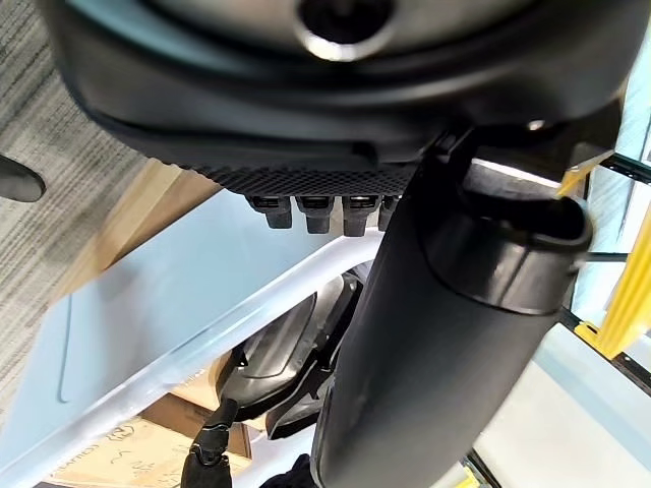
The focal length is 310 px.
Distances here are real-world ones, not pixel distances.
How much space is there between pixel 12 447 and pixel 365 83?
0.445 meters

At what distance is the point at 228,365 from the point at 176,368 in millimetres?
133

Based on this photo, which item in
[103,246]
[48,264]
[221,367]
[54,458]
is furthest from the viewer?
[48,264]

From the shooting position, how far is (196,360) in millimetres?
273

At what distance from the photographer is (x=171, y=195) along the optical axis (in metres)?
0.467

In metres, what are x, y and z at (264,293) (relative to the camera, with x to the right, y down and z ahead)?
(-0.067, 0.033, 0.270)

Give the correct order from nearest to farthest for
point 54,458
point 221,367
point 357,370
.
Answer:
point 357,370 < point 54,458 < point 221,367

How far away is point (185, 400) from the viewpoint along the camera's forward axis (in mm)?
431

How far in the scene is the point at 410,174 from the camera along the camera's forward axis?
6.9cm

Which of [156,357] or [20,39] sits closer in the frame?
[156,357]

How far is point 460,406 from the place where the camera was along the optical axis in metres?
0.065

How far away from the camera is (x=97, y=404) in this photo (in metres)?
0.269

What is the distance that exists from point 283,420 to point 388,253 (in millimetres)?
527

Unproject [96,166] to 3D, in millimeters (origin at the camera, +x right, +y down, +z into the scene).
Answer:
(-435, -160, 543)

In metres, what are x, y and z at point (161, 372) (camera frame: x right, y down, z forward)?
(-0.158, 0.102, 0.269)

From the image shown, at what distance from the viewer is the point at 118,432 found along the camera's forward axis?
13.56 inches

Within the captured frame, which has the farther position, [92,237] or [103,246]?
[92,237]

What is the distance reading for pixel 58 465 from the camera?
0.269 metres

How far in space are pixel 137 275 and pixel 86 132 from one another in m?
0.307

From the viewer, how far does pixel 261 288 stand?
0.271m

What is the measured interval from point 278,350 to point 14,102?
1.797 feet

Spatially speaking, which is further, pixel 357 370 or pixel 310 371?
pixel 310 371

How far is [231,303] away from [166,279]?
13.4 centimetres
